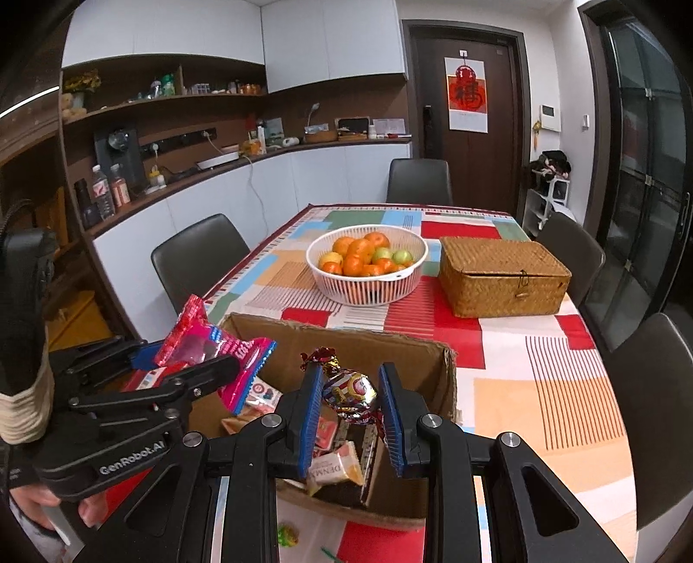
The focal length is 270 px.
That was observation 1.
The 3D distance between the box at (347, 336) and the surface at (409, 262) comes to 352 millimeters.
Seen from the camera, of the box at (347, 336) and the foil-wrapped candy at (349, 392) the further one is the box.
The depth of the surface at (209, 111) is 1326 millimeters.
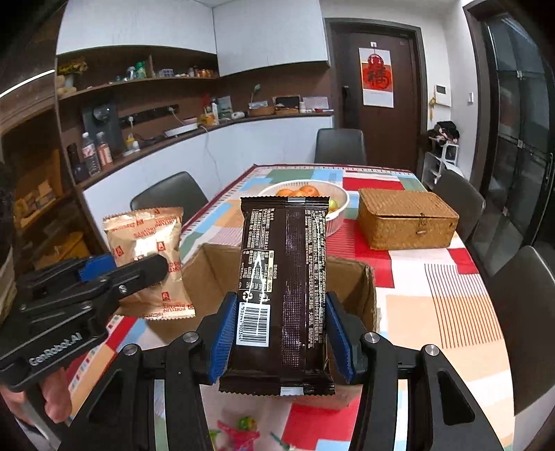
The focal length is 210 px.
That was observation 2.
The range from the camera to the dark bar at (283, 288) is 114 millimeters.
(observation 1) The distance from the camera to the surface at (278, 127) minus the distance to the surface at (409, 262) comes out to 1347 millimeters.
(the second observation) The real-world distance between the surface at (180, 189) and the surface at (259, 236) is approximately 913 millimeters.
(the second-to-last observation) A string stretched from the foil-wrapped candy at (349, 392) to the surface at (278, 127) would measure 2414 millimeters.
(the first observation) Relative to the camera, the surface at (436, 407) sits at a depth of 227 millimeters.
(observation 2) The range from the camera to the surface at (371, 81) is 1587 millimeters.
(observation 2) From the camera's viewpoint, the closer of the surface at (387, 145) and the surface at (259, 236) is the surface at (259, 236).
